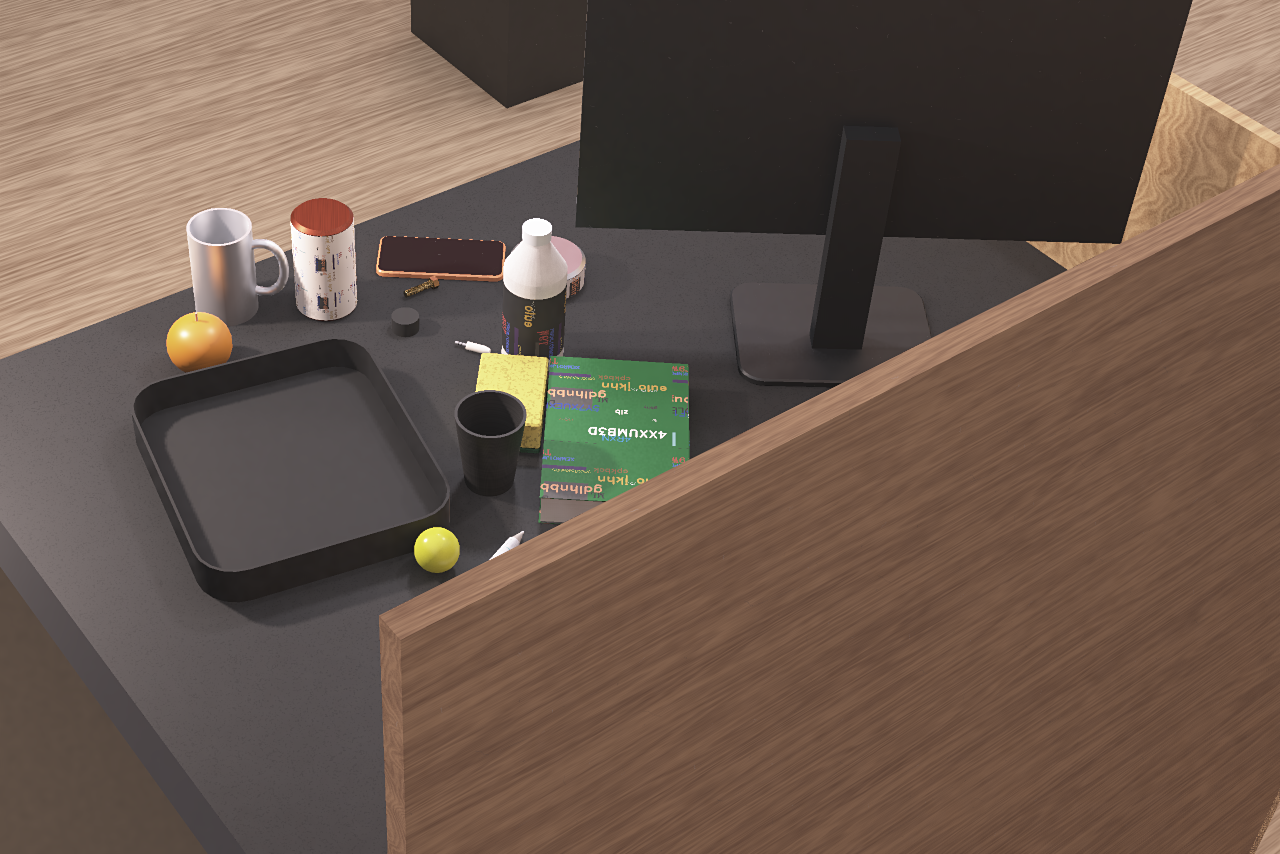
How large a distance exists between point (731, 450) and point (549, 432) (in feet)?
2.75

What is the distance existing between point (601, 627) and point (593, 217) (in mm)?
959

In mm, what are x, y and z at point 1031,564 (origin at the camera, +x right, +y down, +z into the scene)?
(290, 102, 1402)

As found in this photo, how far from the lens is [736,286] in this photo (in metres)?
2.13

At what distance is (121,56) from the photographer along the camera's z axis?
4.03 meters

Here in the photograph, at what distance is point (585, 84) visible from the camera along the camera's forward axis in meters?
1.86

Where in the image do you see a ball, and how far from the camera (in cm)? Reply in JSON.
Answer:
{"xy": [436, 550], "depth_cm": 176.4}

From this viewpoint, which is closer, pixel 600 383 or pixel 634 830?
pixel 634 830

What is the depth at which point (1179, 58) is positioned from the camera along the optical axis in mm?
4320

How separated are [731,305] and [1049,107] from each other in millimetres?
418

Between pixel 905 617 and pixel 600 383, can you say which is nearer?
pixel 905 617

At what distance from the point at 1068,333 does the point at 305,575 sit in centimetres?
82.2

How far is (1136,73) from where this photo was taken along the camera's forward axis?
1875 millimetres

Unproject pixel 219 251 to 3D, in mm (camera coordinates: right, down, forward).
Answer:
(-437, -183, 1972)

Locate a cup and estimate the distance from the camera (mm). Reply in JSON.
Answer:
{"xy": [489, 439], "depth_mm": 1808}

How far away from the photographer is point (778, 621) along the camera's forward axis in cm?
119.8

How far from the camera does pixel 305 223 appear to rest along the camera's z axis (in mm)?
1982

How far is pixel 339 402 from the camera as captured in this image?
6.419 feet

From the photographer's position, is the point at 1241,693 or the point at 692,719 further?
the point at 1241,693
